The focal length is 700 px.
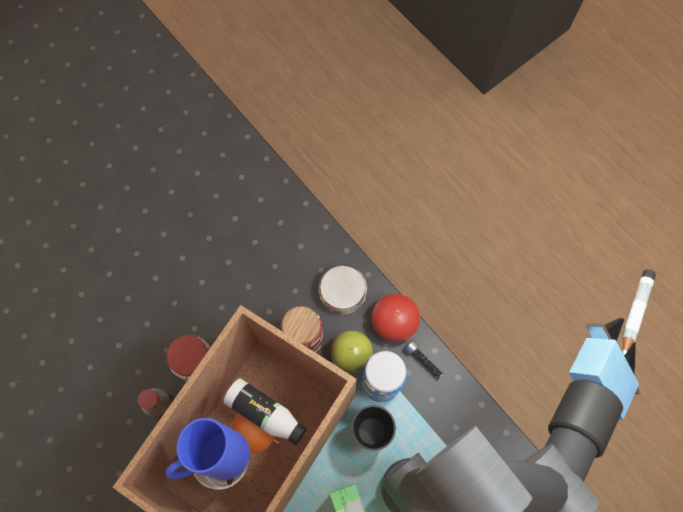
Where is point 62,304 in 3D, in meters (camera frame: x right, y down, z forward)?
(-0.498, 0.086, 1.243)

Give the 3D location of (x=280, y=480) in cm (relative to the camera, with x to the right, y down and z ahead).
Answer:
(-10.1, 37.1, 114.6)

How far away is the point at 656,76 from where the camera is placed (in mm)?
2170

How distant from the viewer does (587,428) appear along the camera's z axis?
81.2 cm

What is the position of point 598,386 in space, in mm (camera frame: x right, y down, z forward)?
(311, 159, 842)

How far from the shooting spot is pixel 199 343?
1.105 metres

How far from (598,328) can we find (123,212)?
2.827 ft

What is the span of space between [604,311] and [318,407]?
1.089 metres

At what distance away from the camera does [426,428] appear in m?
1.173

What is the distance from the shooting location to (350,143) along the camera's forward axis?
210.3 centimetres

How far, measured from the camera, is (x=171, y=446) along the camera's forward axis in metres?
1.063

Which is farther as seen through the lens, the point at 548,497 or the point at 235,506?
the point at 235,506

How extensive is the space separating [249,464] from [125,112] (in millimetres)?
715

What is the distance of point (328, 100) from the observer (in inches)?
84.62

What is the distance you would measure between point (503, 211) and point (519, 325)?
0.341 meters

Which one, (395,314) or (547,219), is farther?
(547,219)

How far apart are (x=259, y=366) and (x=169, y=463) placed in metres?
0.214

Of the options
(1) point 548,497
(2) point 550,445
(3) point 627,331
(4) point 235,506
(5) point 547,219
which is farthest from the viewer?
(5) point 547,219

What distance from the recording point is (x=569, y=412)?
830 millimetres

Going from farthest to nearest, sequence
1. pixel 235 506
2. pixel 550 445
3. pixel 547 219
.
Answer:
1. pixel 547 219
2. pixel 235 506
3. pixel 550 445

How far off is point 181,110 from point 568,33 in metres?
1.411

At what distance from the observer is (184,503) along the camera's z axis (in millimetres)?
1108

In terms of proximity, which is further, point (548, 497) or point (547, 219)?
point (547, 219)
